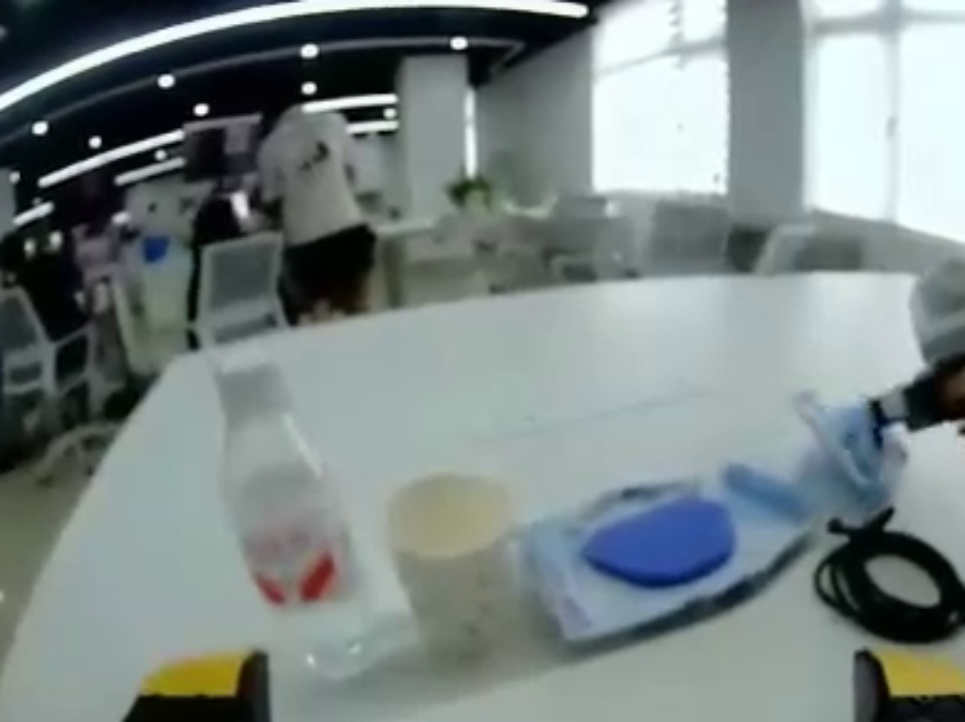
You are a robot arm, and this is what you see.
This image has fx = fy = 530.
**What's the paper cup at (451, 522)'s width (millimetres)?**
54 millimetres

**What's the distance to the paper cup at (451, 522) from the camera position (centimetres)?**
25.6 centimetres

